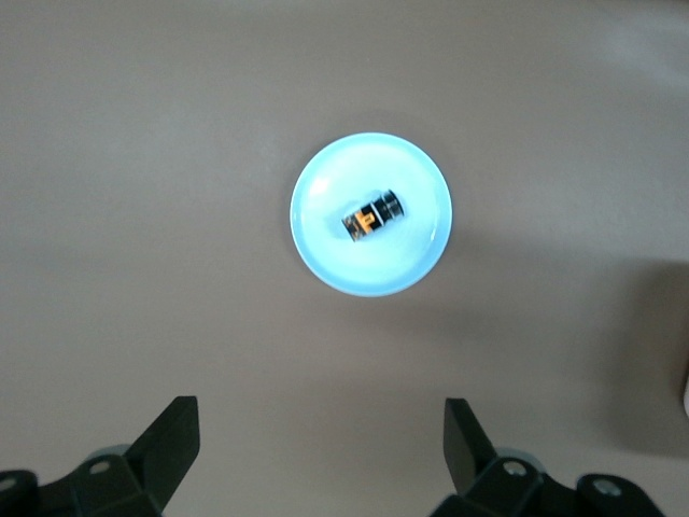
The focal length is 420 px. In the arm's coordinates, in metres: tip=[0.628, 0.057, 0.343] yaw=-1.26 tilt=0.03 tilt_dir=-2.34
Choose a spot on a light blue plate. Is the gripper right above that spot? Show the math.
Light blue plate: pixel (322, 241)
Going straight down, the gripper lands at: (335, 284)
Error right in the image ≈ -0.015 m
Error up in the image ≈ 0.050 m
Image right, in the arm's axes = (cos(yaw), sin(yaw)) = (cos(-1.26), sin(-1.26)) = (0.306, -0.952)
Image up, in the arm's axes = (-sin(yaw), cos(yaw)) = (0.952, 0.306)
Move = error right * image right + error up * image up = -0.015 * (0.306, -0.952) + 0.050 * (0.952, 0.306) = (0.043, 0.030) m
Goal = tip + move = (0.628, 0.057) + (0.043, 0.030) = (0.671, 0.087) m
Distance to move = sqrt(0.043^2 + 0.030^2) = 0.052 m
Lined up (within 0.02 m)? 0.052 >= 0.02, so no
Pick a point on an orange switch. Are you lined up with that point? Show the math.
Orange switch: pixel (373, 215)
Going straight down, the gripper lands at: (335, 284)
Error right in the image ≈ 0.043 m
Error up in the image ≈ 0.080 m
Image right, in the arm's axes = (cos(yaw), sin(yaw)) = (cos(-1.26), sin(-1.26)) = (0.306, -0.952)
Image up, in the arm's axes = (-sin(yaw), cos(yaw)) = (0.952, 0.306)
Move = error right * image right + error up * image up = 0.043 * (0.306, -0.952) + 0.080 * (0.952, 0.306) = (0.089, -0.016) m
Goal = tip + move = (0.628, 0.057) + (0.089, -0.016) = (0.717, 0.041) m
Distance to move = sqrt(0.089^2 + (-0.016)^2) = 0.090 m
Lined up (within 0.02 m)? 0.090 >= 0.02, so no
